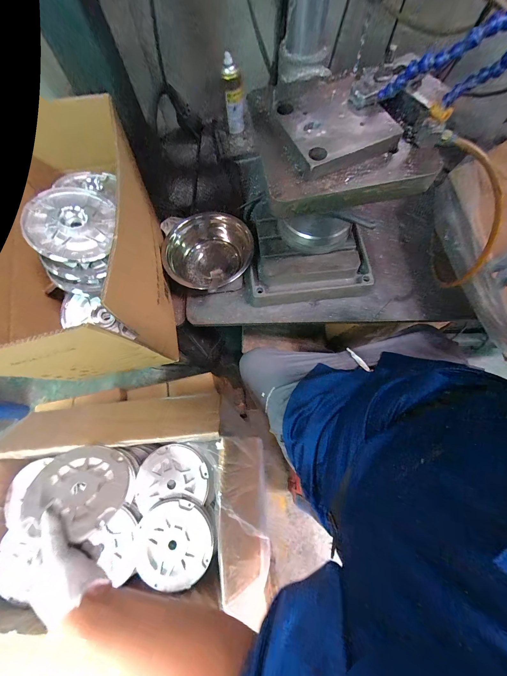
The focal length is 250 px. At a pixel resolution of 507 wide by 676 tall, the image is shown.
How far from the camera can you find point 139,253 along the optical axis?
0.487 m

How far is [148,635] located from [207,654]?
0.066 metres

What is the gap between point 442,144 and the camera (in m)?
0.374

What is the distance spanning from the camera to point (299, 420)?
20.13 inches

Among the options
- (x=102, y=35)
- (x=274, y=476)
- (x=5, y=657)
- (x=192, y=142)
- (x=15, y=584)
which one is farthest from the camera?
(x=274, y=476)

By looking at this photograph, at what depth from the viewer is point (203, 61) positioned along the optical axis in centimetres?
80.2

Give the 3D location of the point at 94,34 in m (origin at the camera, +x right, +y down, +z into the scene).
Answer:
(-0.303, -0.579, 0.485)

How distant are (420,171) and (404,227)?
317mm

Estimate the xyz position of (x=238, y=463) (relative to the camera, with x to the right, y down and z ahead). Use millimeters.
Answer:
(-29, 236, 476)

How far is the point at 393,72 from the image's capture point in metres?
0.378

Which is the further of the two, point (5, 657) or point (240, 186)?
point (240, 186)

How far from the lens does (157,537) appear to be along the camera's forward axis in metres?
0.455

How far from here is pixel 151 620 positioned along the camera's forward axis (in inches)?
11.34

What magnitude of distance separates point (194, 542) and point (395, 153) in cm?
72.1

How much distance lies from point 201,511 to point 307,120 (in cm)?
67.9

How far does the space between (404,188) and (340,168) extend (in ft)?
0.339

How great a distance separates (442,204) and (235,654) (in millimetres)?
856

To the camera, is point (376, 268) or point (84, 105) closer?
point (84, 105)

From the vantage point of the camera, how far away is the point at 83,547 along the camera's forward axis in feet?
1.164

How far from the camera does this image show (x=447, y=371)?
34.4 centimetres

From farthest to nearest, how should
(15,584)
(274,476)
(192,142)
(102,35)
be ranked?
(274,476) → (192,142) → (102,35) → (15,584)

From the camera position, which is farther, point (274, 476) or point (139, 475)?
point (274, 476)

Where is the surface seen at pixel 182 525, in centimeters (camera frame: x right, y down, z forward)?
(-12.8, 34.0, 46.0)
